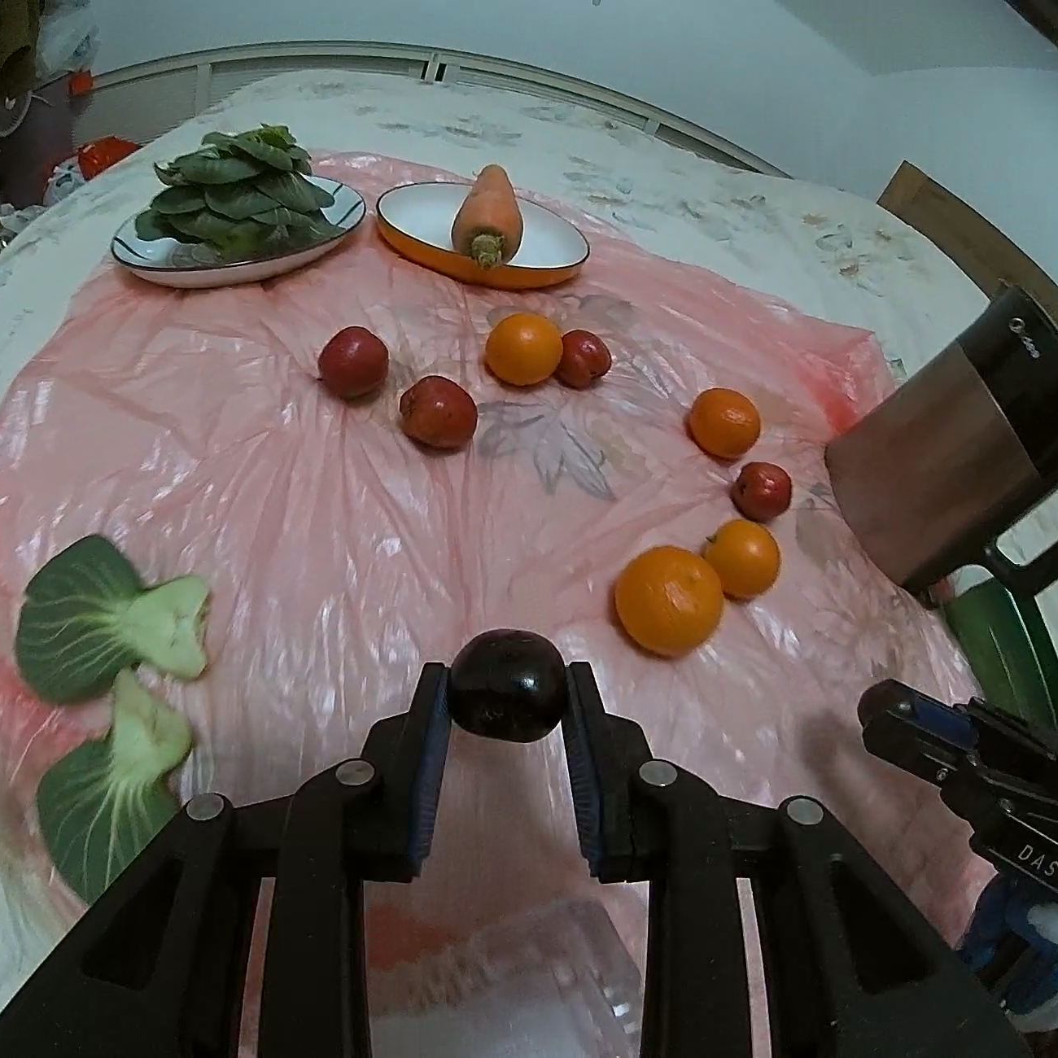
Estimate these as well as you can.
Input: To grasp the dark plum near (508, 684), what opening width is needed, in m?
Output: ~0.027 m.
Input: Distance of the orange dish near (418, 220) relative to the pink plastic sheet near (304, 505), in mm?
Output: ~273 mm.
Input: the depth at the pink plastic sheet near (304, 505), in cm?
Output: ~17.5 cm.
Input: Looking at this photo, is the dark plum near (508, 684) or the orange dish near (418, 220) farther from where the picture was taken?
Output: The orange dish.
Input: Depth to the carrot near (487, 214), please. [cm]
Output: ~27.5 cm.
